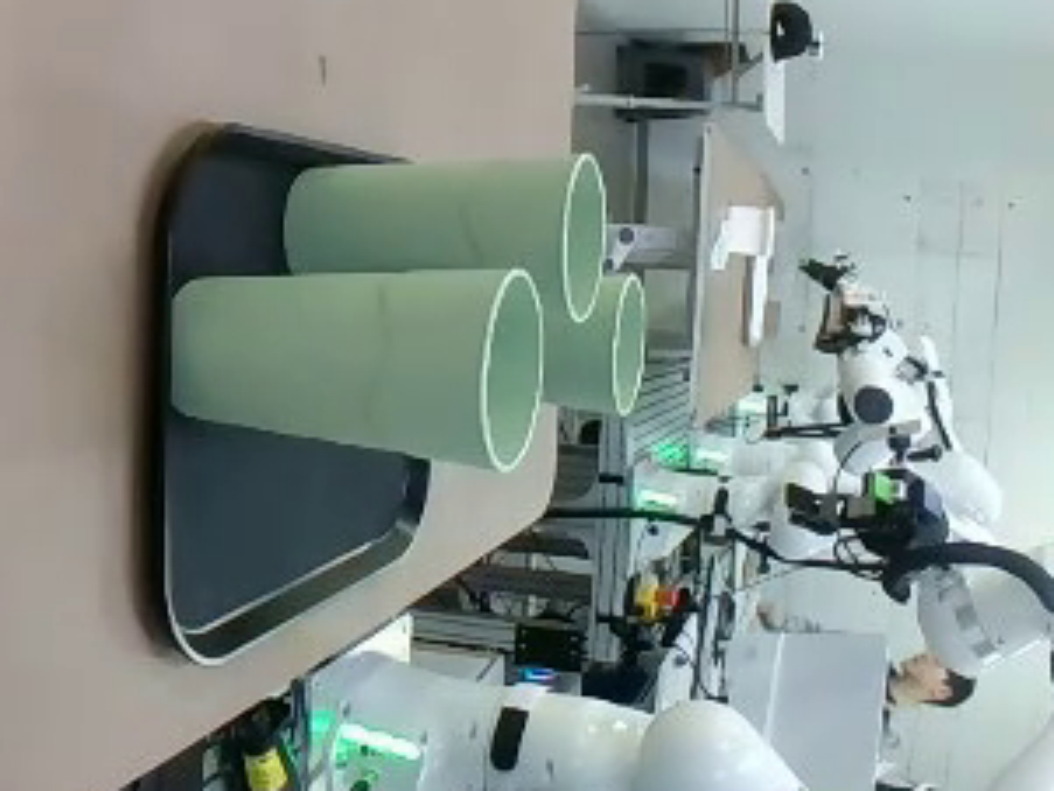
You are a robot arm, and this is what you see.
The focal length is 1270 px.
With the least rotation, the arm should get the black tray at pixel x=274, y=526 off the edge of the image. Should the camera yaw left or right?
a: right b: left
a
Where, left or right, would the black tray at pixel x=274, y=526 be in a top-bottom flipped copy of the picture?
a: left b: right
a
